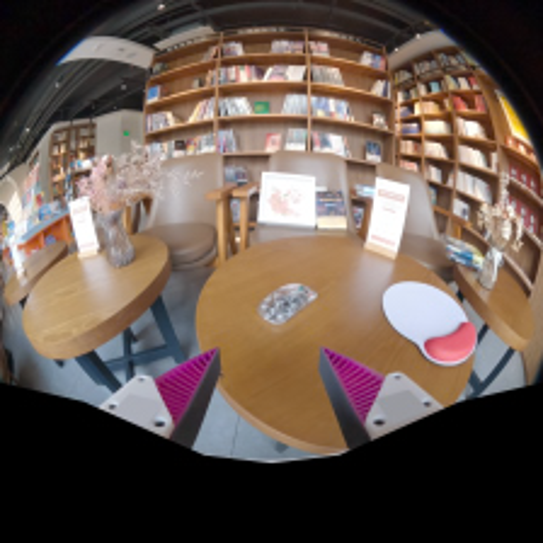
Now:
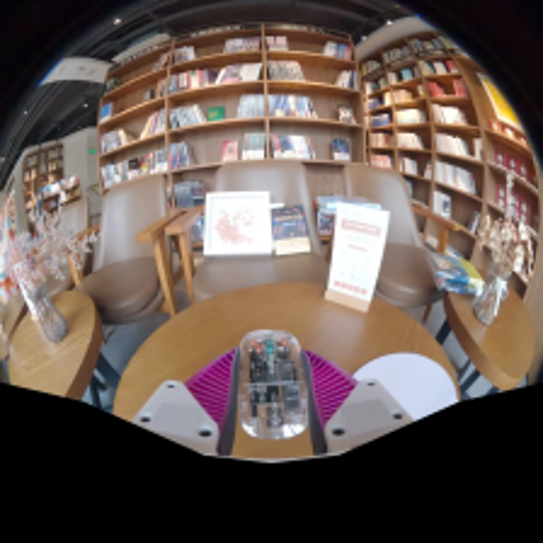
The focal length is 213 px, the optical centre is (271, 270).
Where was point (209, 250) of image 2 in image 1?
[262, 218]
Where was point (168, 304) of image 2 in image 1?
[220, 259]
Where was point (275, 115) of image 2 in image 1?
[316, 114]
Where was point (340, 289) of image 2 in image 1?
[376, 241]
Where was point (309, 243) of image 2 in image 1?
[345, 222]
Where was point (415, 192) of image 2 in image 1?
[438, 199]
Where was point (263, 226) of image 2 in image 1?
[308, 204]
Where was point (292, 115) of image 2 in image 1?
[331, 116]
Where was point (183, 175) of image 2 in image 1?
[228, 160]
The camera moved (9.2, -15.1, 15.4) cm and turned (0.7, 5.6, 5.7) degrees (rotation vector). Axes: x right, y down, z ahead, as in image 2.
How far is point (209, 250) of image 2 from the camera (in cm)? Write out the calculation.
Same point in image 1: (262, 218)
Lens distortion: small
Corrected for the turn = (262, 218) rotated by (-0.7, -5.6, -5.7) degrees = (236, 222)
Parallax in y = 222 − 250 = -28 px
Pixels from centre = 222 − 270 = -48 px
Depth = (focal length × move down − pixels from centre × move ahead) / parallax = (213 × (-15.1) − (-48) × 15.4) / (-28) = (-3216.3 − (-739.2)) / (-28) = -2477.1 / (-28) = 88.5 cm
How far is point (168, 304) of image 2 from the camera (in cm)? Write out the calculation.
Same point in image 1: (220, 259)
Lens distortion: too large to triangulate
Estimated depth ≈ 81.5 cm
